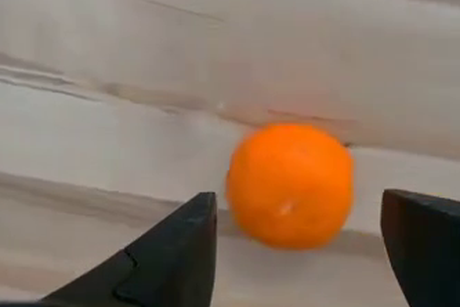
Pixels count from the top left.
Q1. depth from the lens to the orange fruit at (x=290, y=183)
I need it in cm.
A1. 14.6 centimeters

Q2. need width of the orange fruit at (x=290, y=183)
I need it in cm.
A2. 4.3 centimeters

